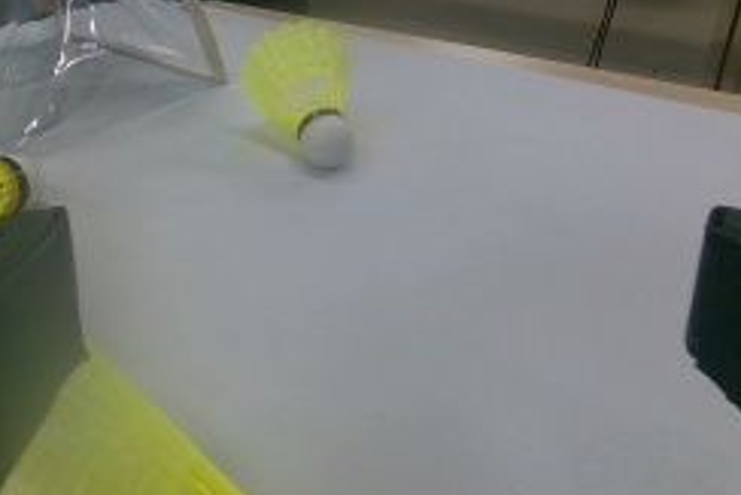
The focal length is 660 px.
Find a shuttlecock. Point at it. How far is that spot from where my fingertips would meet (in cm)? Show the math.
Where the fingertips would meet: at (376, 225), depth ≈ 11.2 cm
Shuttlecock: at (296, 62), depth ≈ 34.8 cm
Forward = object depth - fingertip depth = 34.8 - 11.2 = 23.6 cm
Right of the fingertips ≈ -2.4 cm
Down from the fingertips ≈ -7.2 cm
Straight-line distance = √(forward² + right² + down²) = √(23.6² + (-2.4)² + (-7.2)²) = 24.8 cm
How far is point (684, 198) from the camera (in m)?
0.305
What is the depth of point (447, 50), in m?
0.594
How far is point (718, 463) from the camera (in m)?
0.176
